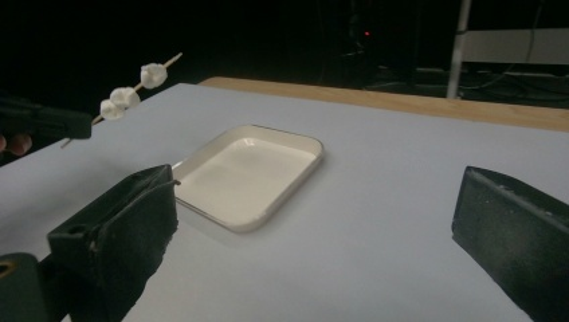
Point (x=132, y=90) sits 28 cm from the camera.
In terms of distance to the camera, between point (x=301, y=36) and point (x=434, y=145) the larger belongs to point (x=301, y=36).
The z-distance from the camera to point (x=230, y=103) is 53 cm.
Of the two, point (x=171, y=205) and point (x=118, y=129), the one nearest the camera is point (x=171, y=205).
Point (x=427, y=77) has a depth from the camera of 183 cm.
